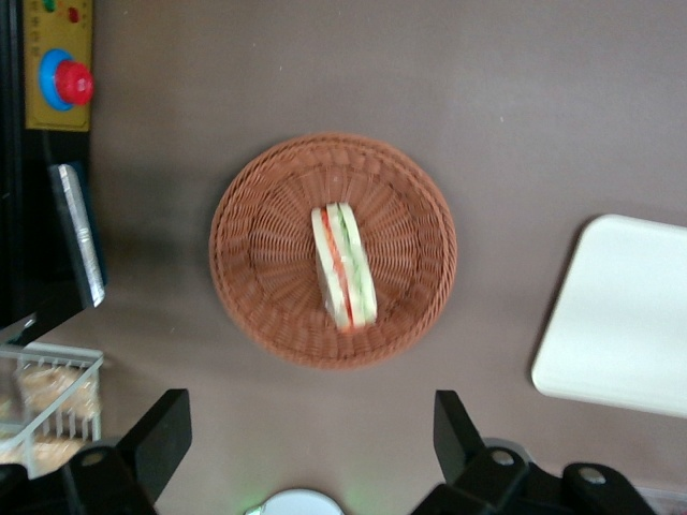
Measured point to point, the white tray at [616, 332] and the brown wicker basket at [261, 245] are 49.9 centimeters apart.
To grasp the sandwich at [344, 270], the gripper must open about 5.8 centimeters.
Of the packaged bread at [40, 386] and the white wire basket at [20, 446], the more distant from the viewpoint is the packaged bread.
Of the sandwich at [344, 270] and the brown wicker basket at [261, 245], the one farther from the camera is the brown wicker basket.
